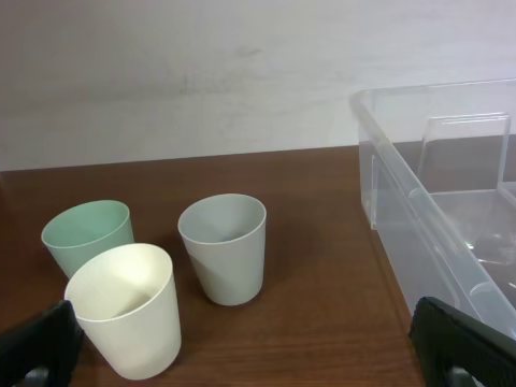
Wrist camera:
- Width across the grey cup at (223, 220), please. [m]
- roughly 0.064m
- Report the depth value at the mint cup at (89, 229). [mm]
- Its depth is about 356mm.
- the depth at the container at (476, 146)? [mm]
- 415mm.
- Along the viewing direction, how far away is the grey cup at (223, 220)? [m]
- It's 0.345m away.
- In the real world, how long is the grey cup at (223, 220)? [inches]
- Best guess, 4.0in.
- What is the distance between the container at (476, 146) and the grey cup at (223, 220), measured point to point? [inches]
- I get 12.5in.
